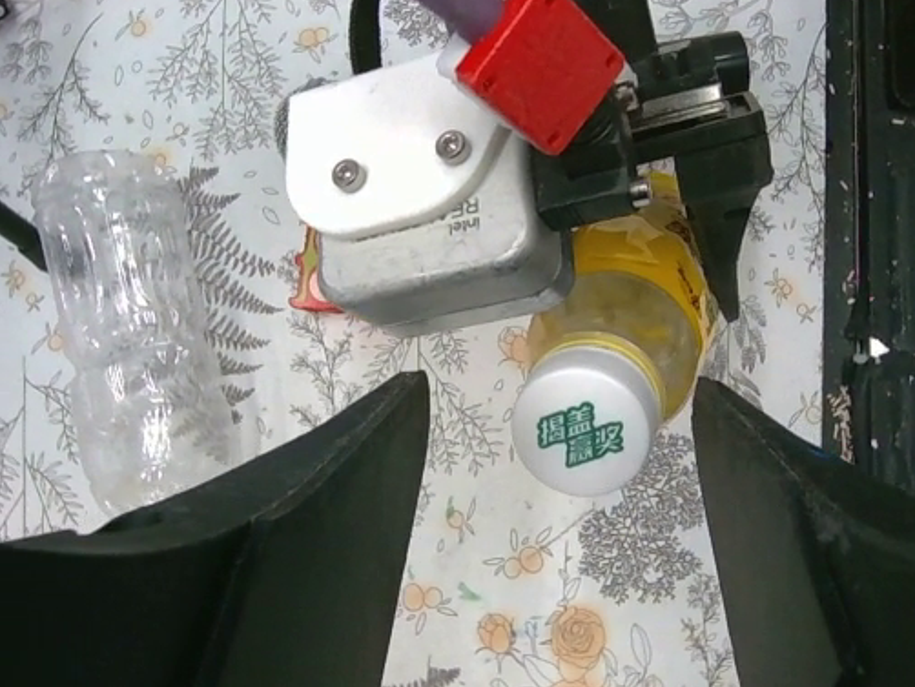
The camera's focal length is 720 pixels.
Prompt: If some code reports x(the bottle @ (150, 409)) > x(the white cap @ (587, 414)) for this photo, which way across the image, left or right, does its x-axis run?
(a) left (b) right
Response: a

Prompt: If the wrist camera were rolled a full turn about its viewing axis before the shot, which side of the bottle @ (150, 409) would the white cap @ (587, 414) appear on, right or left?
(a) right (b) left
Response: a

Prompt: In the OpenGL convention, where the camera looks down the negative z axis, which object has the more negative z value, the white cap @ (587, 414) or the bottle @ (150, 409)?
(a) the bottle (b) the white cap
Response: a

